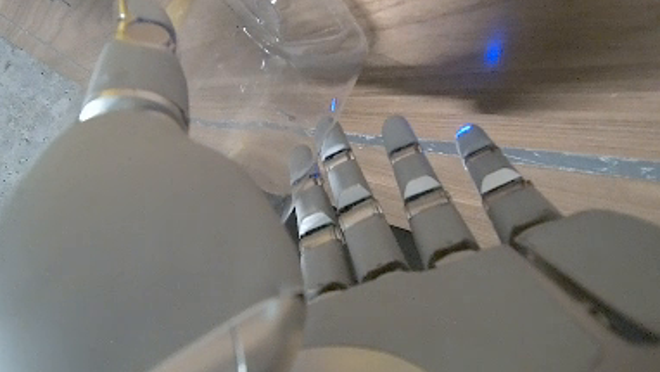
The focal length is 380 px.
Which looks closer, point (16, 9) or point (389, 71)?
point (389, 71)

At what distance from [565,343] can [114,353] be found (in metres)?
0.06

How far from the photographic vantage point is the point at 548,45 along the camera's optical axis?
0.477ft

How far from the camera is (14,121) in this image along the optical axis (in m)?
0.73

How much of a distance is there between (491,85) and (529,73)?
0.02 meters

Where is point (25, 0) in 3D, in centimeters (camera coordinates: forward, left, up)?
(40.8, 33.7, 18.7)

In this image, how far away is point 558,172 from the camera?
222mm

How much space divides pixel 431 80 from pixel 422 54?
0.78 inches

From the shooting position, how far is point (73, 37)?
44.9 cm

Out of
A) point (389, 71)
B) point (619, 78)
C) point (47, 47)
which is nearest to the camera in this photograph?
point (619, 78)

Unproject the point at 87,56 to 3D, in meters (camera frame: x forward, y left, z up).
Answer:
(0.511, 0.334, 0.163)

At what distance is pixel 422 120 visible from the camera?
0.24 metres

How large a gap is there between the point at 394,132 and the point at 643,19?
0.08 metres

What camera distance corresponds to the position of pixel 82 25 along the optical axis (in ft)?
1.27

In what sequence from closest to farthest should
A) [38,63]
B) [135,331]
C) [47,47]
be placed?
1. [135,331]
2. [47,47]
3. [38,63]

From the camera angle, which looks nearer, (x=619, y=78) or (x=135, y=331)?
(x=135, y=331)

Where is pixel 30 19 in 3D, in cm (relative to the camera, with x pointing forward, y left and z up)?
(47.0, 38.1, 19.4)

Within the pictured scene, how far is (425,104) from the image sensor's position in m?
0.22

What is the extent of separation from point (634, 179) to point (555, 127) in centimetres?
5.0

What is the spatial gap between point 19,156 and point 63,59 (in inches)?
10.49

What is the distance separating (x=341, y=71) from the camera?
0.17 m

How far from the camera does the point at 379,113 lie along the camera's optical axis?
10.16 inches

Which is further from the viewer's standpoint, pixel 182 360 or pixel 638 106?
pixel 638 106
